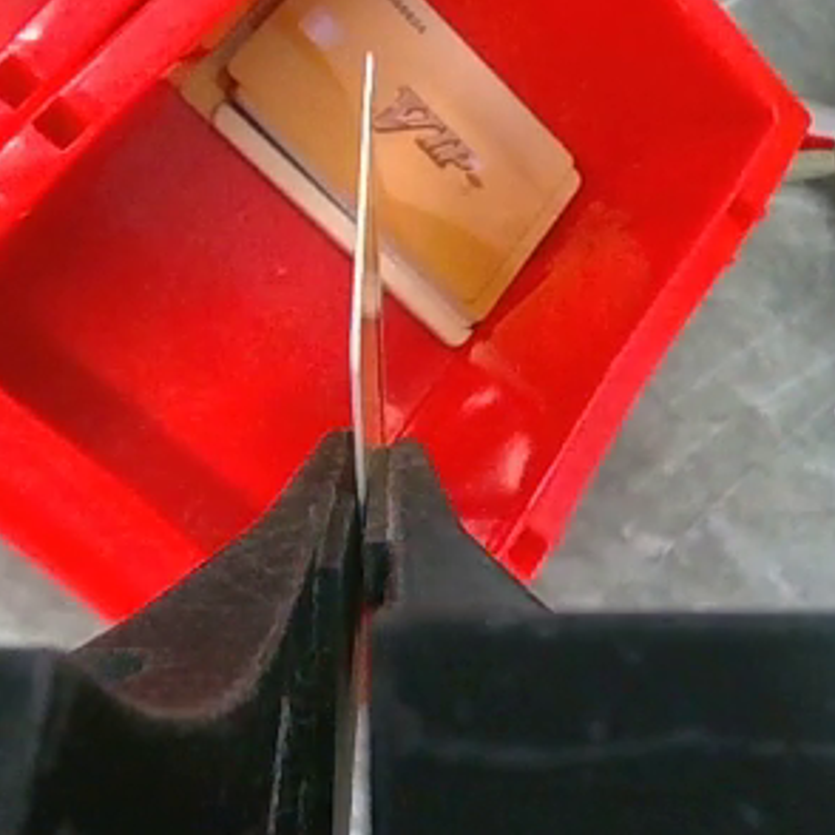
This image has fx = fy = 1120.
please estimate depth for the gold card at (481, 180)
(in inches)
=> Maybe 11.6 in.
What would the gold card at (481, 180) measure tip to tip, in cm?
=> Approximately 9.0 cm.
